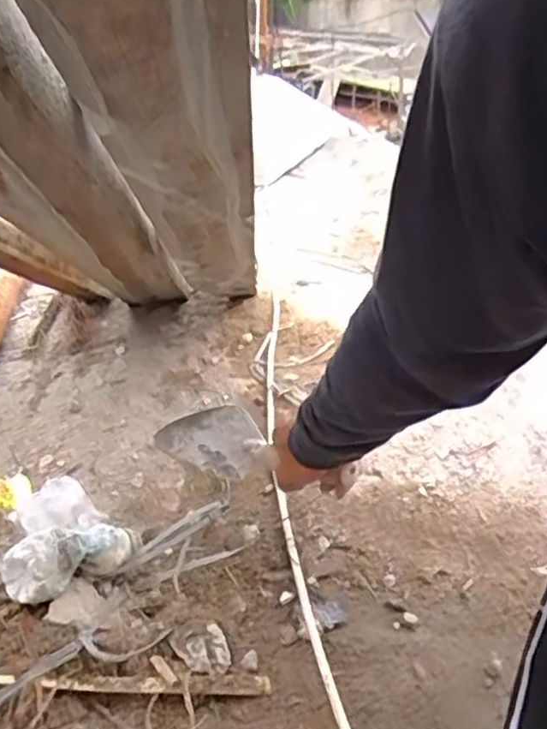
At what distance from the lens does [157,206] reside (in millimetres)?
688

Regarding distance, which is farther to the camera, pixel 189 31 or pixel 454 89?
pixel 189 31

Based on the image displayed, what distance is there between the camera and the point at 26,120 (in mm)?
459

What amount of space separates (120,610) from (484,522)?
0.41m

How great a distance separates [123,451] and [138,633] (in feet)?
1.07

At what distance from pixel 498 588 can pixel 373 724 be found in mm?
202

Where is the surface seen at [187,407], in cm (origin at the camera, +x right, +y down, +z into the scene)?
(-12.6, 6.2, 100.1)

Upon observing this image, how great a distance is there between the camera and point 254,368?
109.7 cm

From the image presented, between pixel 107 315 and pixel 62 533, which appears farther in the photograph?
pixel 107 315

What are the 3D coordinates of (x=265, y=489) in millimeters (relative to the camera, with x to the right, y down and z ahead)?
(-9, 152, 834)

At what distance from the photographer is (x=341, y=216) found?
1.73 metres

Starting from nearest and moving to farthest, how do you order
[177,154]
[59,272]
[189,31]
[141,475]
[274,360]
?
[189,31] < [177,154] < [141,475] < [59,272] < [274,360]

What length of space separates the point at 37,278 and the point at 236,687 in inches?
25.64

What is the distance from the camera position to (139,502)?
2.703ft

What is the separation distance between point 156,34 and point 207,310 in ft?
3.00

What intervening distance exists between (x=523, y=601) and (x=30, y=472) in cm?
60.0

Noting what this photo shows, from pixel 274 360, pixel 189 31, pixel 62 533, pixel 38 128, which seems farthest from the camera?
pixel 274 360

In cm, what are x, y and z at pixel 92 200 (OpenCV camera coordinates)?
(-17.2, -15.5, 65.3)

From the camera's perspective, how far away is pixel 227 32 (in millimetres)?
377

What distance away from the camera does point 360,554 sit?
74.3 centimetres

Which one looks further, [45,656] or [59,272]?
[59,272]

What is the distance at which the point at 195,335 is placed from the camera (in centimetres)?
116.3

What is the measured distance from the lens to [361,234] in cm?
160.5
